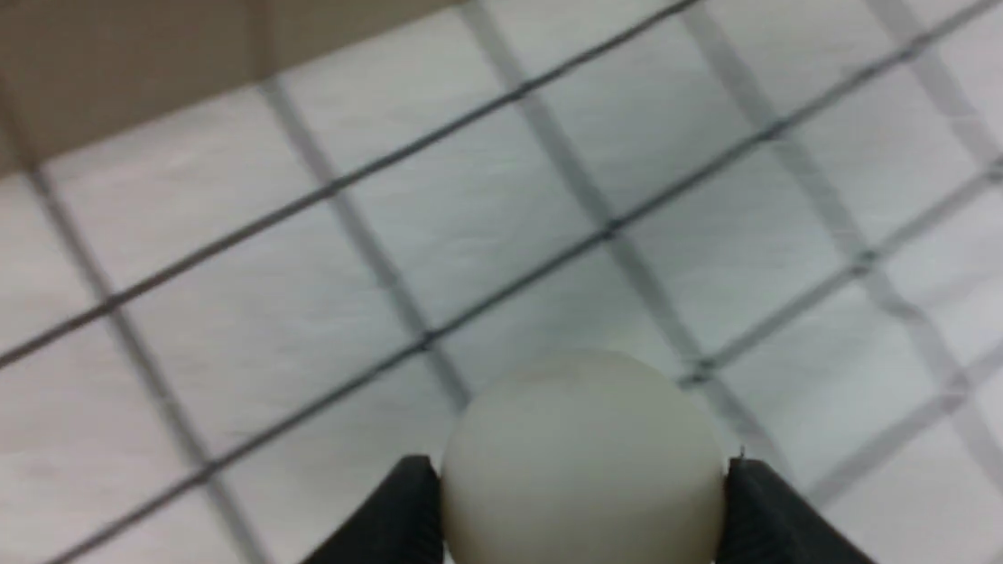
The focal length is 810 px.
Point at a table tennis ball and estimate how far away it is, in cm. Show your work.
Position in the image: (585, 458)
Edges: (442, 491), (722, 491)
Apparent size = 722 − 442 = 280 px
Physical size ≈ 3.9 cm
Distance from the camera = focal length × physical size / apparent size = 810 × 3.9 / 280 = 11.3 cm
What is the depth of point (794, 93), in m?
0.213
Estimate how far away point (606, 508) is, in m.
0.107
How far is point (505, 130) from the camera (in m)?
0.194
